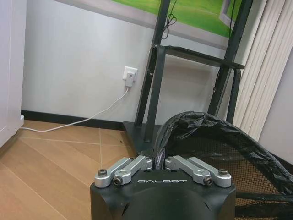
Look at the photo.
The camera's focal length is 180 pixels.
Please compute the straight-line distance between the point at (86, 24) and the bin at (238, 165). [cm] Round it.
Close to 105 cm.
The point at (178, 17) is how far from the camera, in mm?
The camera is 1132 mm from the point at (178, 17).
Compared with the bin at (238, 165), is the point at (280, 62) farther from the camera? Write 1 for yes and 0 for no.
1
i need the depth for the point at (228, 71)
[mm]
Estimated at 1199 mm.
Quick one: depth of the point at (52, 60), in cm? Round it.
The point at (52, 60) sits about 102 cm away.
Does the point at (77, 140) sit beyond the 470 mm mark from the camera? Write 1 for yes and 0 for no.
1
